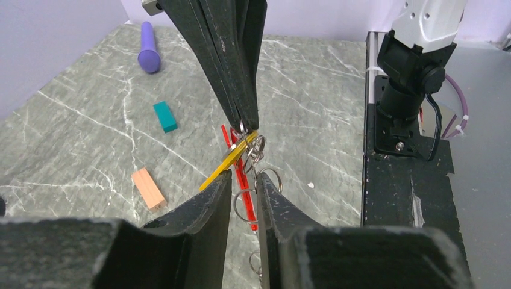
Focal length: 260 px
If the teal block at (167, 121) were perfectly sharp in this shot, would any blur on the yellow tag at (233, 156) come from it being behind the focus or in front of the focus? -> in front of the focus
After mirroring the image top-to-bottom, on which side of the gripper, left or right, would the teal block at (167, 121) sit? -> left
